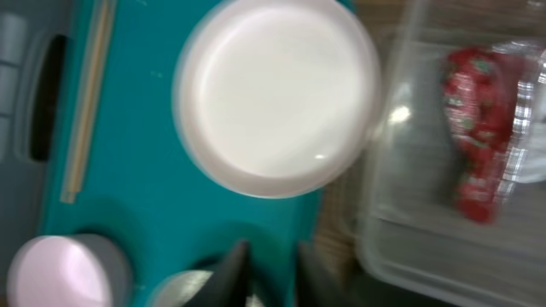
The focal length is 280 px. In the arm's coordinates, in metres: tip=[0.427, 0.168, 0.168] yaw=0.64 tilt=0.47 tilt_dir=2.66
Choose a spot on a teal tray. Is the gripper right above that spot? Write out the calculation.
Teal tray: at (150, 203)
Spot straight below the gripper: (307, 191)
Offset right in the picture ≈ -0.175 m
Offset up in the picture ≈ -0.026 m
Picture right, in the arm's axes = (cos(yaw), sin(yaw)) = (cos(0.64), sin(0.64)) = (0.802, 0.597)
Picture up, in the arm's axes = (-sin(yaw), cos(yaw)) = (-0.597, 0.802)
Move = offset right × picture right + offset up × picture up = -0.175 × (0.802, 0.597) + (-0.026) × (-0.597, 0.802) = (-0.125, -0.125) m
Goal = tip + move = (0.427, 0.168) + (-0.125, -0.125) = (0.302, 0.043) m
Distance to move = √((-0.125)² + (-0.125)²) = 0.177 m
Lined up (within 0.02 m)? 0.177 ≥ 0.02, so no
